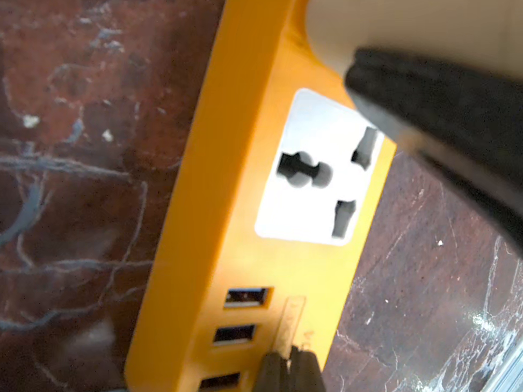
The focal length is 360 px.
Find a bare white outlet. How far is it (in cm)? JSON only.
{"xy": [321, 172], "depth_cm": 8.6}
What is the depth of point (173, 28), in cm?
9.1
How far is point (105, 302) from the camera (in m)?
0.10
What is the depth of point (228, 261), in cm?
8.0
